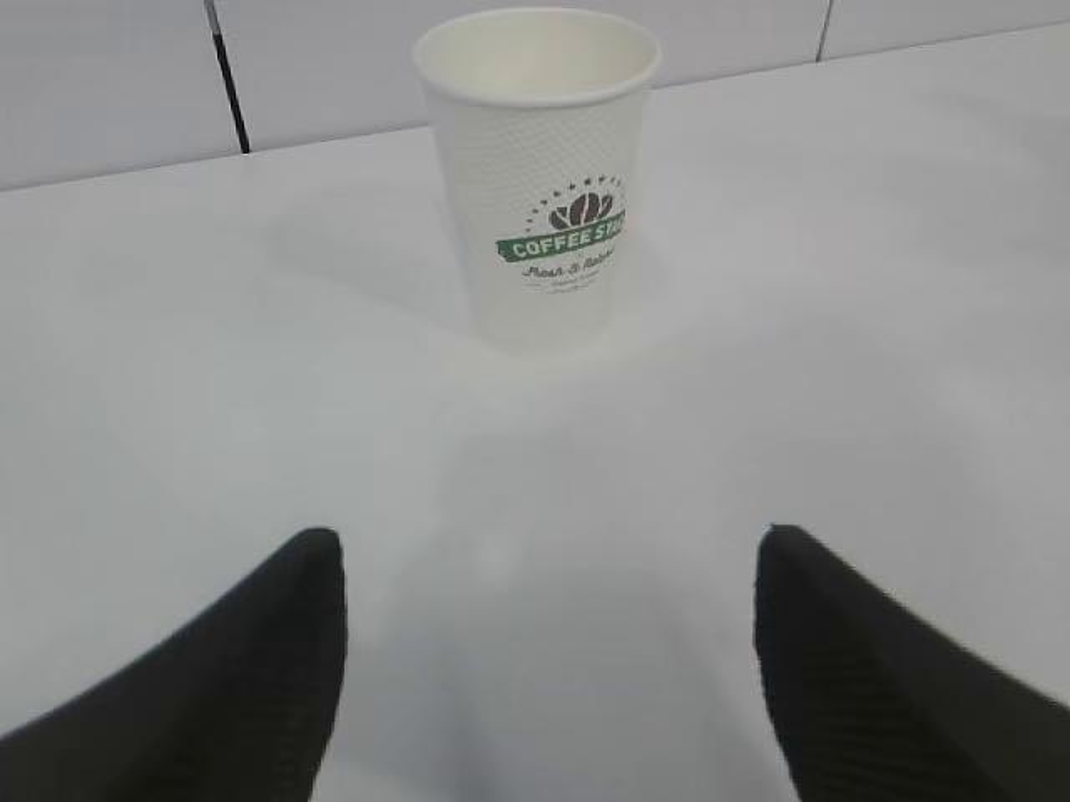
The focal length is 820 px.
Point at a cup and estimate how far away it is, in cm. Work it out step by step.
Location: (539, 176)
Edges: (447, 197), (636, 153)
Size in pixels = √((636 - 447)² + (197 - 153)²) = 194 px
Real size ≈ 7.1 cm
Depth = focal length · real size / size in pixels = 820 · 7.1 / 194 = 30.0 cm
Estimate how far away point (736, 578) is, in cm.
26.0
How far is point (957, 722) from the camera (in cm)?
7.0
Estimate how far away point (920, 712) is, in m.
0.073
